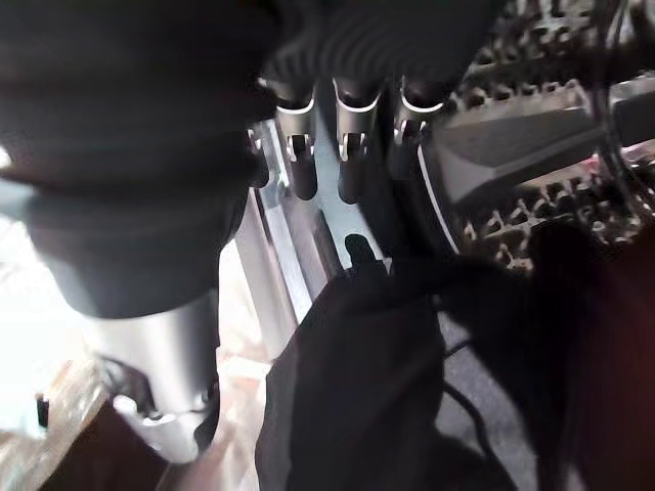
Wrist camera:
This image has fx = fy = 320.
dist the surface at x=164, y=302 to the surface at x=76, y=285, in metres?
Just about 0.015 meters.
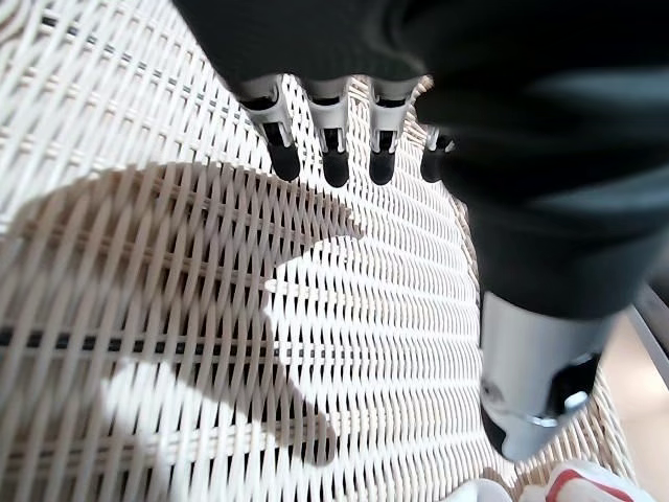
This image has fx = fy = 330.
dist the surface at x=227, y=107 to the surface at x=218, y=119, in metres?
Just about 0.010 meters.
